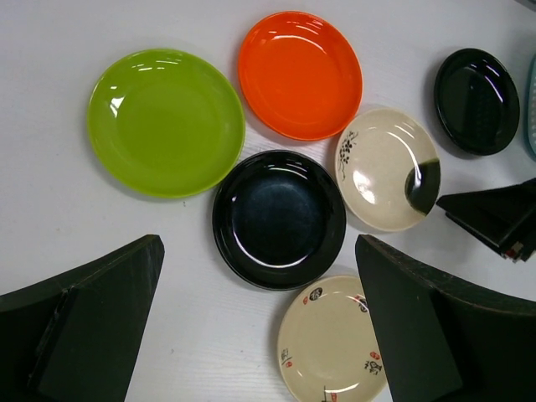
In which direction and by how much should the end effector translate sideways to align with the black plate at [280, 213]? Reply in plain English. With respect to the gripper tips, the lateral displacement of the black plate at [280, 213] is 17 millimetres right.
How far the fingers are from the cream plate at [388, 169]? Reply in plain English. The distance from the fingertips to the cream plate at [388, 169] is 309 millimetres.
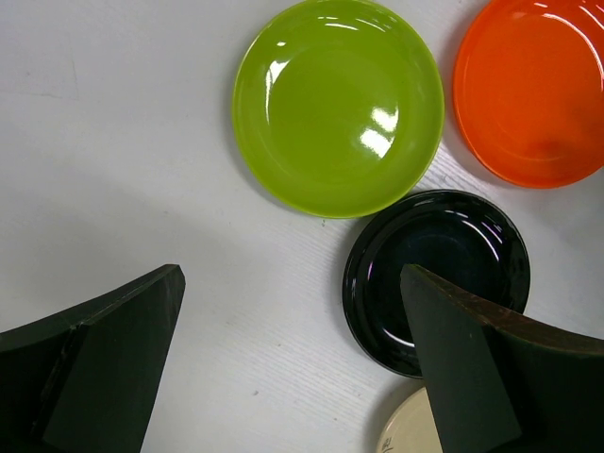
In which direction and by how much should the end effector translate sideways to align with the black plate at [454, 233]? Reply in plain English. With respect to the gripper tips, the lateral displacement of the black plate at [454, 233] is 122 millimetres right.
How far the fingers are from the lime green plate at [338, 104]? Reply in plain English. The distance from the fingertips to the lime green plate at [338, 104] is 161 millimetres.
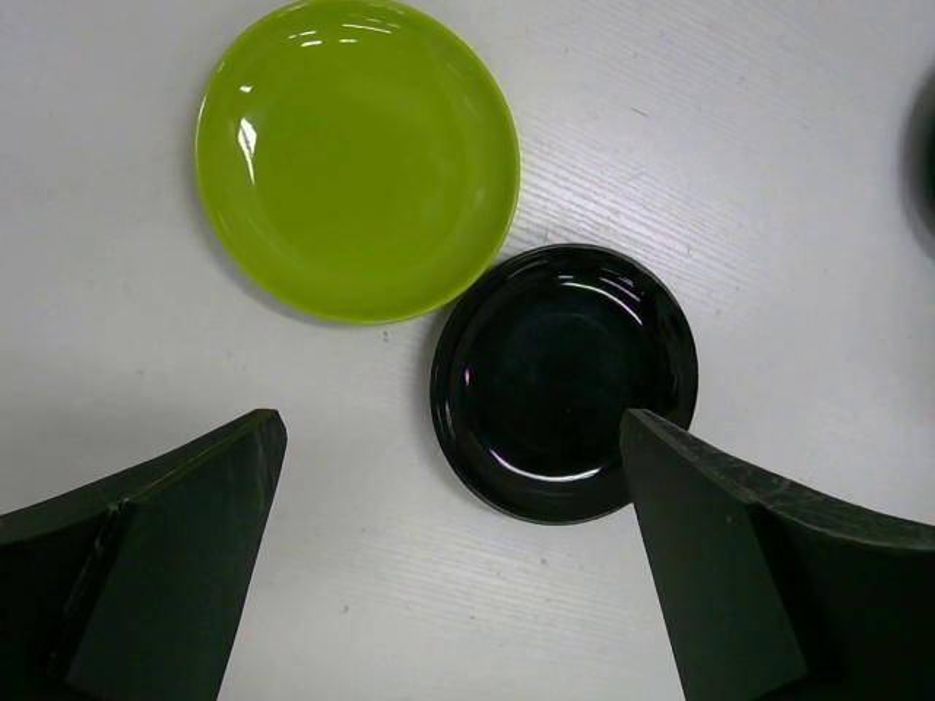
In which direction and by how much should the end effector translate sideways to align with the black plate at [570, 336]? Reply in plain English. With respect to the gripper tips, the lateral displacement of the black plate at [570, 336] is 59 millimetres right.
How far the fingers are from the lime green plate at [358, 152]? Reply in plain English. The distance from the fingertips to the lime green plate at [358, 152] is 176 millimetres.
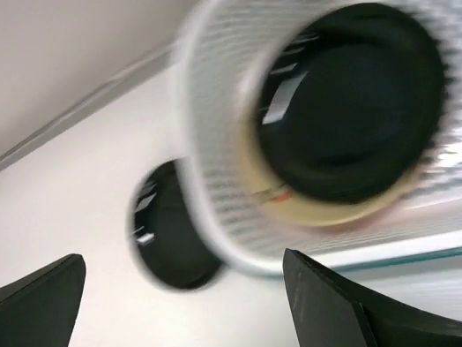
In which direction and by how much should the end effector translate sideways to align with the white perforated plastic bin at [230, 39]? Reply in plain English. With respect to the gripper tips, the lateral displacement of the white perforated plastic bin is 38 millimetres right.
